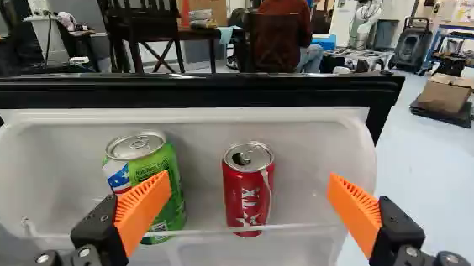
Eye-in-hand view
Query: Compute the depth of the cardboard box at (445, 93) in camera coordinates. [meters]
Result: Looks like 2.03 m.
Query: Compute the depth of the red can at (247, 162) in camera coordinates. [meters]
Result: Looks like 0.21 m.
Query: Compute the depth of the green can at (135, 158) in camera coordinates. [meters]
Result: Looks like 0.17 m.
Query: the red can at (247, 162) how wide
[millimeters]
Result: About 51 mm.
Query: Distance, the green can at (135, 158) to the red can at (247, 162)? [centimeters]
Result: approx 10 cm
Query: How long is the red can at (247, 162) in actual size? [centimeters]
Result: That's around 9 cm.
